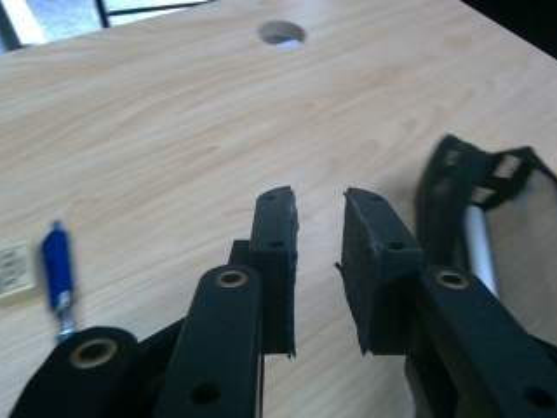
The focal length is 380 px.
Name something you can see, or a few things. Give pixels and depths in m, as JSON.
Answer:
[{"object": "case", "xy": [542, 216], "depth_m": 0.282}, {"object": "small beige eraser", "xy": [9, 270], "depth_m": 0.210}, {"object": "blue pen", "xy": [56, 277], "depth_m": 0.213}, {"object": "white pen", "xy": [477, 253], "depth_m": 0.243}]

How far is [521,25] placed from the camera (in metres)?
1.088

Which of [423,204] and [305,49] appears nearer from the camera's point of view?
[423,204]

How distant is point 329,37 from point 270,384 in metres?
0.340

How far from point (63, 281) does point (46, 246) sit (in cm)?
2.8

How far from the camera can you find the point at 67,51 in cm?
34.4

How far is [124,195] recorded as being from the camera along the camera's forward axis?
0.260 m

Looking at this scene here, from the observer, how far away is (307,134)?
309 mm

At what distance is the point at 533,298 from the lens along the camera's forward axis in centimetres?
24.2

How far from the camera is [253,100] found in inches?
12.90

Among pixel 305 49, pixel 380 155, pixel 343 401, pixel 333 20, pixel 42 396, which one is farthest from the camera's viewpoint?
pixel 333 20

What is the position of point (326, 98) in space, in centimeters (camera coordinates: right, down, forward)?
(4.3, -9.9, 33.7)

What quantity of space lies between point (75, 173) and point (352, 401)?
9.16 inches

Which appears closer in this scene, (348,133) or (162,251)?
(162,251)

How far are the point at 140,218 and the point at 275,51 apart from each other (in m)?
0.220

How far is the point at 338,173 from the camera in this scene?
289mm

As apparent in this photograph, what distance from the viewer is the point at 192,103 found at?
31.9 cm

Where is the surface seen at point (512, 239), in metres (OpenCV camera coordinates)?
(0.168, 0.022, 0.268)
